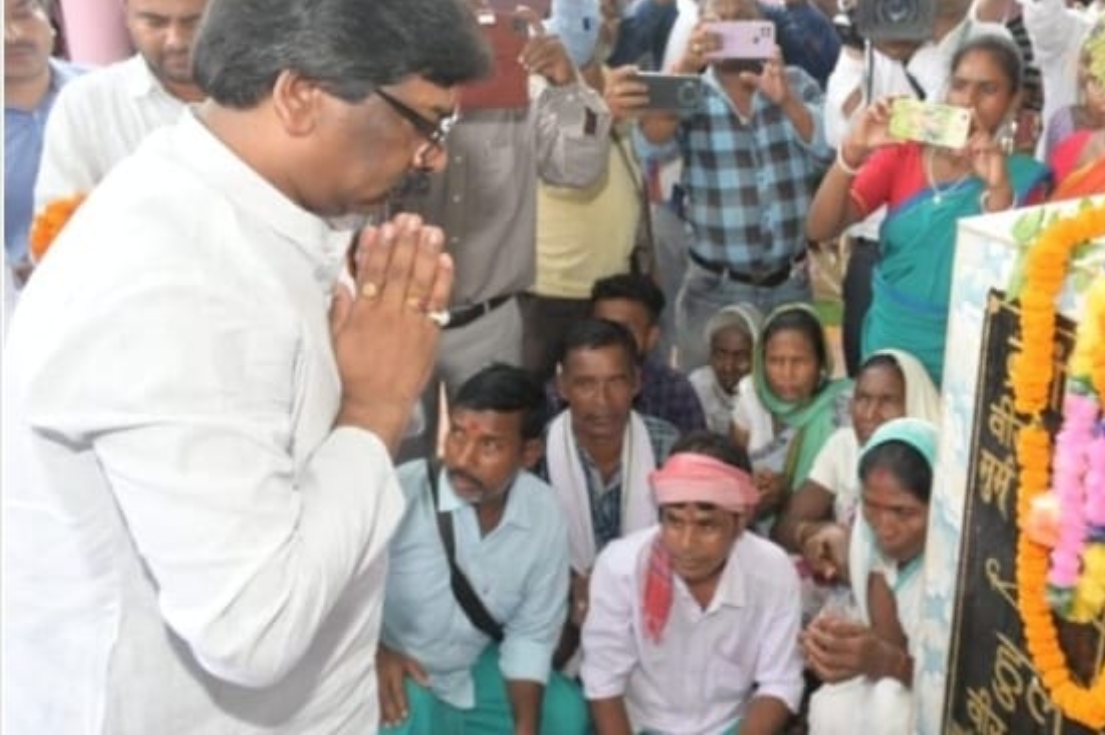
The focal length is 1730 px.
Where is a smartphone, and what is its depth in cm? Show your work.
Location: (503, 65)
Edges: (491, 107), (511, 13)
Size in pixels = √((511 - 491)² + (107 - 13)²) = 96 px
True size ≈ 17.2 cm
Depth = focal length × true size / size in pixels = 1730 × 17.2 / 96 = 310.0 cm
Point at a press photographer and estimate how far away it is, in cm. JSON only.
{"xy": [913, 35], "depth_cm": 329.4}
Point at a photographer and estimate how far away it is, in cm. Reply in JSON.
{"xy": [507, 167], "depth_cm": 323.4}
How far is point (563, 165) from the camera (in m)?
3.320
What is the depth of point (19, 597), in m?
1.945
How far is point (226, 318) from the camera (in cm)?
183.7
